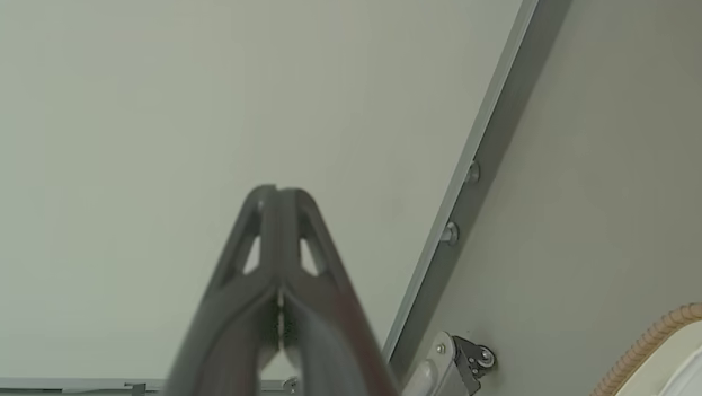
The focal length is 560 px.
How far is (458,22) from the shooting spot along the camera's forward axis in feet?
2.181

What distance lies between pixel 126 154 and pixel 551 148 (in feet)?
1.736

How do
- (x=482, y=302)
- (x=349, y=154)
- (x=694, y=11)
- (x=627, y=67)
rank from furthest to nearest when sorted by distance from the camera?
(x=482, y=302), (x=349, y=154), (x=627, y=67), (x=694, y=11)

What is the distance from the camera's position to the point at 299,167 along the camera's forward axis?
72.3 cm

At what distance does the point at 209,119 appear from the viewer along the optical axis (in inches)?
25.50

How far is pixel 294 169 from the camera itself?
723mm

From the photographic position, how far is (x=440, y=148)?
763mm

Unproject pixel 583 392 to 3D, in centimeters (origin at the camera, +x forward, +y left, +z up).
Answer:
(67.2, -25.3, -21.3)

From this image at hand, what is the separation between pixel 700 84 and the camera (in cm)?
55.4

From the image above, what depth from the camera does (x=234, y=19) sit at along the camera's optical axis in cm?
59.0

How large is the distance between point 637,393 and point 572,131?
1.121 feet

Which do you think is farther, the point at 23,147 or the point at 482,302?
the point at 482,302

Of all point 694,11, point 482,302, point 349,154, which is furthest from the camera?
point 482,302

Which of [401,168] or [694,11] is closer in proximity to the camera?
[694,11]

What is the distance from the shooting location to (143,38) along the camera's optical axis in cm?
57.3

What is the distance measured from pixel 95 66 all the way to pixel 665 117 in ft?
1.946

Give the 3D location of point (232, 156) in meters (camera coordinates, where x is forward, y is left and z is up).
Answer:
(0.686, 0.149, 0.052)

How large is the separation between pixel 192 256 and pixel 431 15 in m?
0.444

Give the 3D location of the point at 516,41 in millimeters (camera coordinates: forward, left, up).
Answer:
(700, -200, 191)

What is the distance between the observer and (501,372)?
2.649 ft

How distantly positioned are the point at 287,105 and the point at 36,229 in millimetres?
363

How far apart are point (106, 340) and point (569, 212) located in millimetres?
659

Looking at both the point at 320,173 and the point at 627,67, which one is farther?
the point at 320,173
